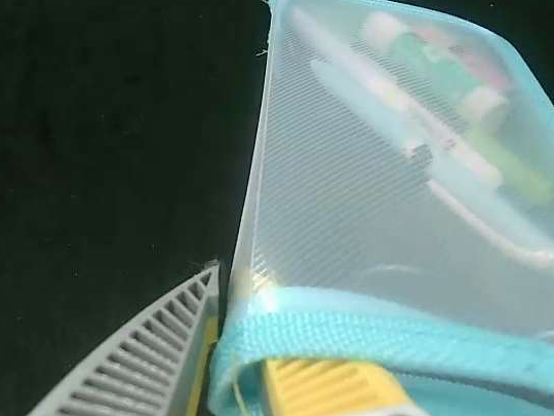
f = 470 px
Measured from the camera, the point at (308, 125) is 0.20 meters away.
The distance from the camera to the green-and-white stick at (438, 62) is 0.24 meters.
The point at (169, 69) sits 0.25 meters from the camera.
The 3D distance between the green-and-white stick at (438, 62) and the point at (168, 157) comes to 0.15 meters.
